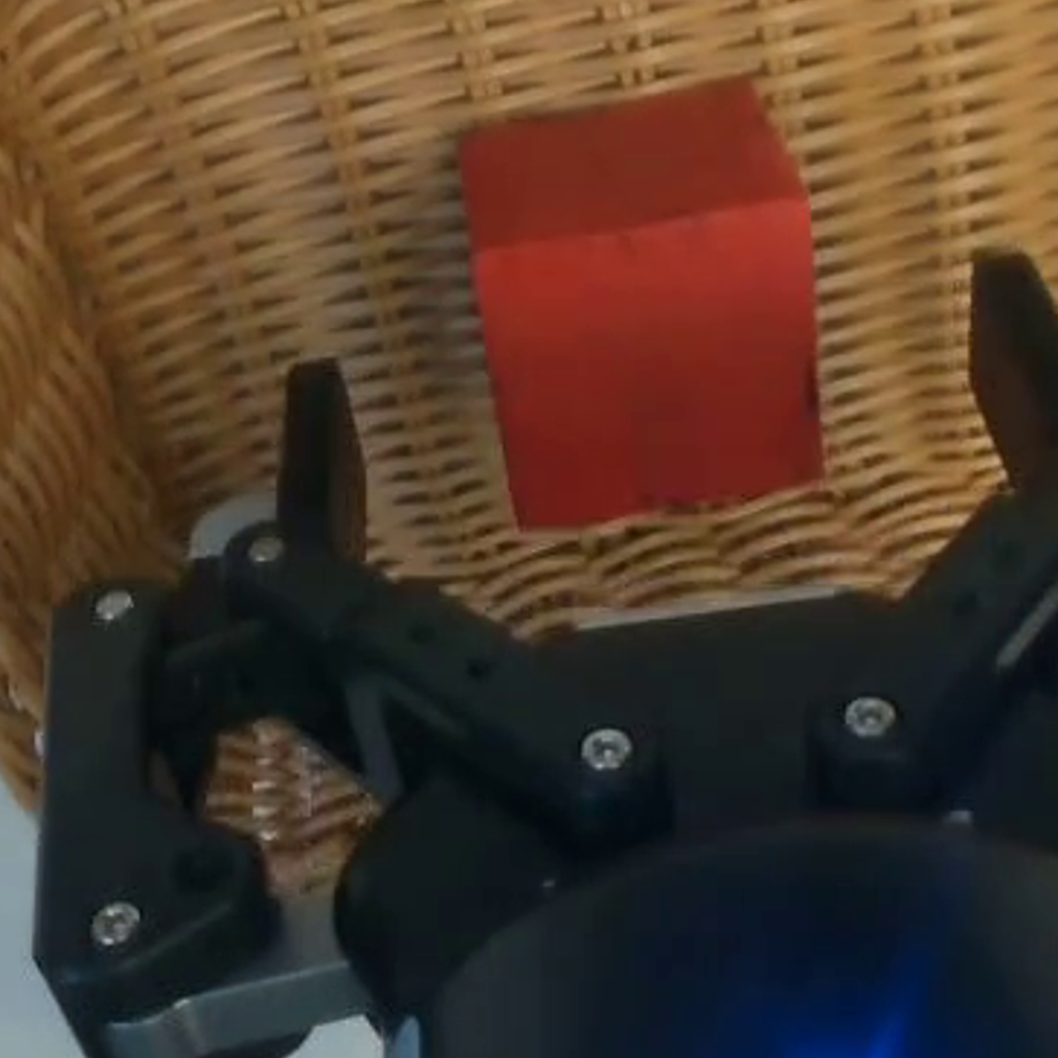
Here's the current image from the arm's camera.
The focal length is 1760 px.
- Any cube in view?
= yes
